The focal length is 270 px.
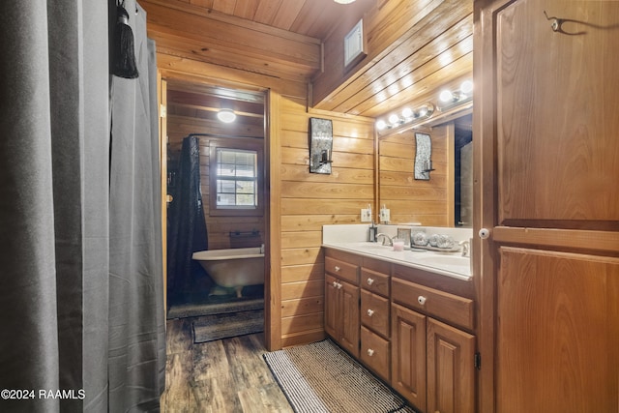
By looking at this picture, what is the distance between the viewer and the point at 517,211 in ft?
3.06

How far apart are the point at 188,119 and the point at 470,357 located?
403 centimetres

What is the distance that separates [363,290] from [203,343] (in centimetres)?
142

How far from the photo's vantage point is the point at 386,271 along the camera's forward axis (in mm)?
1602

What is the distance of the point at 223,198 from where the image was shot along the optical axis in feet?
13.1

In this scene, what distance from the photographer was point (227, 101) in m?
3.29

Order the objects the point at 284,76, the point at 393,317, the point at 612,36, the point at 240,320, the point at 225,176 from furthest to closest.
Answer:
the point at 225,176, the point at 240,320, the point at 284,76, the point at 393,317, the point at 612,36

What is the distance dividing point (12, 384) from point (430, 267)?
1367 mm

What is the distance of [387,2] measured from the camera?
4.72 ft

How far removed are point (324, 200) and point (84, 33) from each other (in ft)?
5.85

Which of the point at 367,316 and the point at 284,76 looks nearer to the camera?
the point at 367,316

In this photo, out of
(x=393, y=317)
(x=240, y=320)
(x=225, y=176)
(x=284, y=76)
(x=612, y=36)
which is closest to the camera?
(x=612, y=36)

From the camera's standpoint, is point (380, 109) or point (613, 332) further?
point (380, 109)

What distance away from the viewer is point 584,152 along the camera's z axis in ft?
2.52

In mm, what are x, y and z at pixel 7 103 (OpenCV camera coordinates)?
(-489, -166, 441)

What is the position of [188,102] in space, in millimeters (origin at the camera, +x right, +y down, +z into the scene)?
(-1502, -1293, 3371)

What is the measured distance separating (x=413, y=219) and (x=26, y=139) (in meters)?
2.21

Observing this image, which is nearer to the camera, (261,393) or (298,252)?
(261,393)

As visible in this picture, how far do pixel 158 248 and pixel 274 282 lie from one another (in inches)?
38.8

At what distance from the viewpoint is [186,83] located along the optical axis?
1.98m

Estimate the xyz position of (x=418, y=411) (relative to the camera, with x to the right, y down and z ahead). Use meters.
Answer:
(0.57, 1.07, 1.43)

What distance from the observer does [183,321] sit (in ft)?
8.83

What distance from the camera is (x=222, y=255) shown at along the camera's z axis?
139 inches
